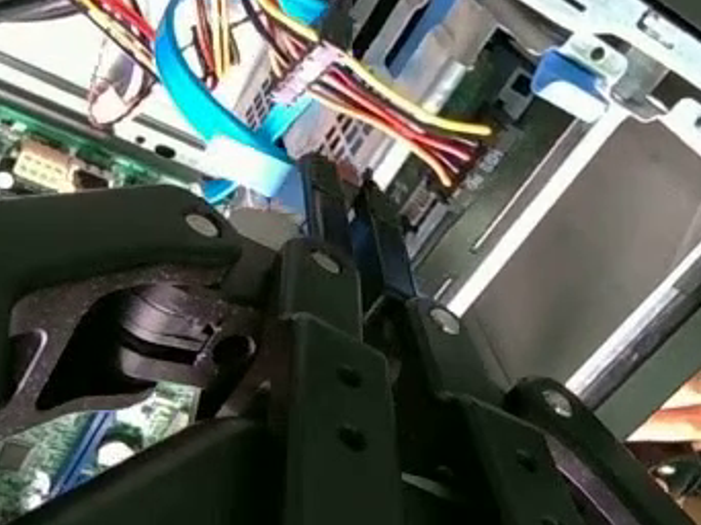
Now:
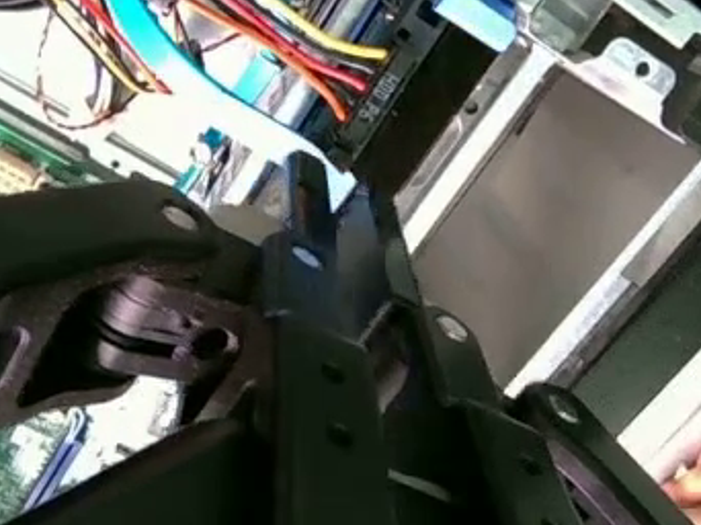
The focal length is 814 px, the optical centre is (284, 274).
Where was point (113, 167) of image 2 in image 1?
[140, 143]
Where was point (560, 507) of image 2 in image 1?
on the gripper
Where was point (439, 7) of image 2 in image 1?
[539, 90]
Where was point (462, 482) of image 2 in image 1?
on the gripper
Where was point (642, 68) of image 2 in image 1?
out of view
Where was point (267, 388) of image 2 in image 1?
on the gripper
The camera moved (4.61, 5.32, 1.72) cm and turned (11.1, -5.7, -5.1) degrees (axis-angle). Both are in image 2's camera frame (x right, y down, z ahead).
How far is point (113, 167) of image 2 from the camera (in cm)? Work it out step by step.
Match in image 1: (140, 143)
Lens distortion: small
With the camera's turn undone = (140, 143) rotated by (-11.1, 5.7, 5.1) degrees = (229, 294)
Disparity in y = 294 - 167 = 127 px
Pixels from centre = 294 - 274 = 20 px
Depth = (focal length * move down - pixels from centre * move ahead) / disparity = (814 * 5.32 - 20 * 1.72) / 127 = (4330.48 - 34.4) / 127 = 4296.08 / 127 = 33.8 cm
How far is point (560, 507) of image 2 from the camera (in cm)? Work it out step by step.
Match in image 1: it moves with the camera, so can't triangulate
Depth ≈ 9.0 cm
